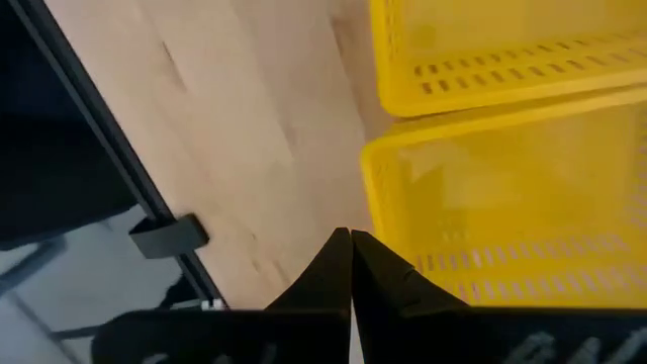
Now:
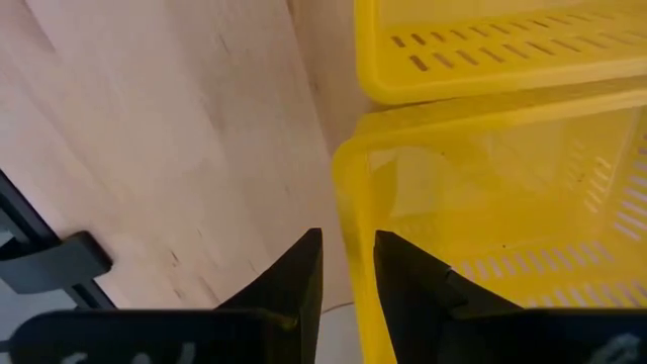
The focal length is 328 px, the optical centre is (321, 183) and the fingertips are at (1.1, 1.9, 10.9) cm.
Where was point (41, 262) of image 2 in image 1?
[162, 236]
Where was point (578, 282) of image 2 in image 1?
[590, 266]
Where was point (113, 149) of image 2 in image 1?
[216, 152]
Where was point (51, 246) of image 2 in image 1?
[169, 224]
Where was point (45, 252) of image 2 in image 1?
[165, 228]
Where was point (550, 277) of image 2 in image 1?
[564, 261]
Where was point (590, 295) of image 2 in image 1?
[600, 278]
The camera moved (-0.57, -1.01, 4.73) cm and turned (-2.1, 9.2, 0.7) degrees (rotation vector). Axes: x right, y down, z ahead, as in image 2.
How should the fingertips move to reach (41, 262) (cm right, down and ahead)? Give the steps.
In image 1: (162, 236)
Lens distortion: small
Without the rotation = (162, 236) rotated by (2.1, -9.2, -0.7) degrees = (93, 231)
Parallax in x = 93 - 41 = 52 px
Pixels from centre = 93 - 321 = -228 px
Depth = (focal length · move right - pixels from centre · move ahead) / parallax = (328 · (-0.57) - (-228) · 4.73) / 52 = (-186.96 - (-1078.44)) / 52 = 891.48 / 52 = 17.1 cm
Right of the camera ≈ -14.8 cm
Down from the camera ≈ 4.2 cm
Offset = (right, down, depth) - fingertips = (-14.8, 4.2, 17.1) - (1.1, 1.9, 10.9) = (-15.9, 2.3, 6.2) cm
Between the fingers? no
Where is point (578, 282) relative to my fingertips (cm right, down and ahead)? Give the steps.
In image 1: (590, 266)
Lens distortion: small
Without the rotation = (590, 266) rotated by (2.1, -9.2, -0.7) degrees = (511, 243)
Parallax in x = 511 - 578 = -67 px
Pixels from centre = 511 - 321 = 190 px
Depth = (focal length · move right - pixels from centre · move ahead) / parallax = (328 · (-0.57) - 190 · 4.73) / (-67) = (-186.96 - 898.7) / (-67) = -1085.66 / (-67) = 16.2 cm
Right of the camera ≈ 12.9 cm
Down from the camera ≈ 5.0 cm
Offset = (right, down, depth) - fingertips = (12.9, 5.0, 16.2) - (1.1, 1.9, 10.9) = (11.8, 3.1, 5.3) cm
Between the fingers? no
